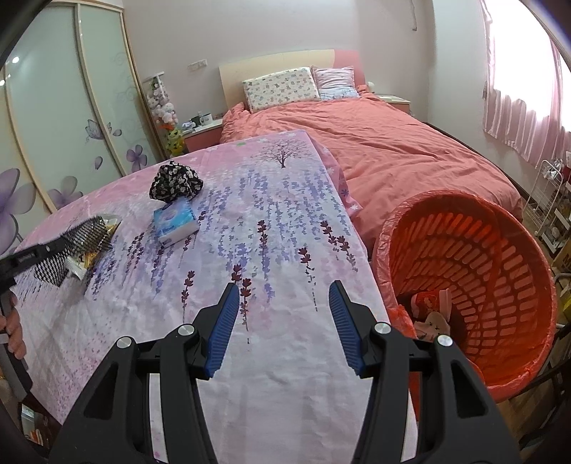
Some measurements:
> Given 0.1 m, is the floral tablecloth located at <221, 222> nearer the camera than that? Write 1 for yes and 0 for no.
0
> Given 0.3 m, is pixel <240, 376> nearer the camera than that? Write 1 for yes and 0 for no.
1
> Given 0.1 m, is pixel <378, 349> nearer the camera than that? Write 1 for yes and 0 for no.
1
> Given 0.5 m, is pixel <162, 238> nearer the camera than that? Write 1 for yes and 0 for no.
1
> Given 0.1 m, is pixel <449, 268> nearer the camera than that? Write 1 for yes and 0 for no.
0
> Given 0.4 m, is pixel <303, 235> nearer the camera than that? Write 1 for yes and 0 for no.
1
